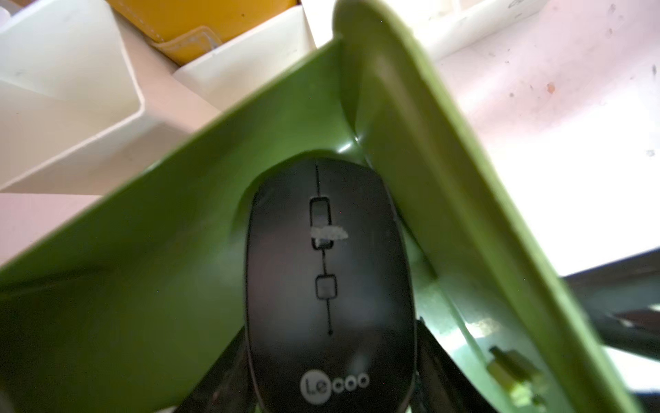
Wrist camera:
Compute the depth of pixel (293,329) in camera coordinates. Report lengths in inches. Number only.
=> 2.9
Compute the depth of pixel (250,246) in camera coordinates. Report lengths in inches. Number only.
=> 3.1
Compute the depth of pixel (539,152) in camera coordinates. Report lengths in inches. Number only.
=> 6.4
